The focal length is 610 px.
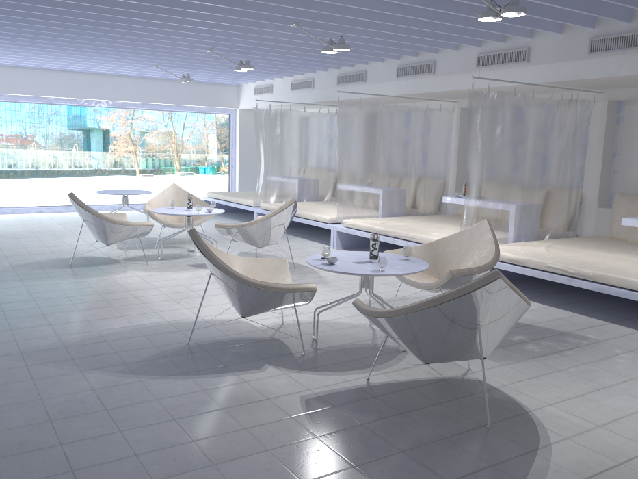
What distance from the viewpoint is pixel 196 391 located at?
3.19 metres

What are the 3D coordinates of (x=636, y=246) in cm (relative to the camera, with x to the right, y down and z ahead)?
(318, 6, 610)

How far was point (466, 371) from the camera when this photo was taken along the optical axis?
3607 millimetres

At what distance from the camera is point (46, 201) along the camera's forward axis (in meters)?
12.1

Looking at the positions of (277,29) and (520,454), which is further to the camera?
(277,29)

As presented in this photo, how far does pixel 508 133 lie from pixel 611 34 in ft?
4.04

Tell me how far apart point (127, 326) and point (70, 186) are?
29.7 feet

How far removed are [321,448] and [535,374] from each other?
5.24ft

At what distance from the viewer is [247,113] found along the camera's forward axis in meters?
12.3

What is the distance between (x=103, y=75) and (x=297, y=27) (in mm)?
5966

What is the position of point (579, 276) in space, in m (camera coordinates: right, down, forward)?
(2.07, 0.30, 4.85)

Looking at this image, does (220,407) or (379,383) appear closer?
(220,407)

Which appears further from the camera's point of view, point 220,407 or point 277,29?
point 277,29

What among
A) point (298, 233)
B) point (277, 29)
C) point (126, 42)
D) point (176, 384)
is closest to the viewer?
point (176, 384)

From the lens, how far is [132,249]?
7.31 m

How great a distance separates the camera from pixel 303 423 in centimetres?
286

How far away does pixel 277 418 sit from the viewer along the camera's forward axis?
290 cm

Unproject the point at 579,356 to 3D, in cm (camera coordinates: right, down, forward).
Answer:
(168, 76, 393)

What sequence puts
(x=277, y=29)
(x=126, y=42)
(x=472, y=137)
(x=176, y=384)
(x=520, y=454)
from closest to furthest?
(x=520, y=454), (x=176, y=384), (x=472, y=137), (x=277, y=29), (x=126, y=42)

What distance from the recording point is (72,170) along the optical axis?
1232cm

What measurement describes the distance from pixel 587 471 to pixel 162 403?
1.96 meters

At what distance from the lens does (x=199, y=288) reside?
5451 mm

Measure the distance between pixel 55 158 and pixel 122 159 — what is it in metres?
1.34
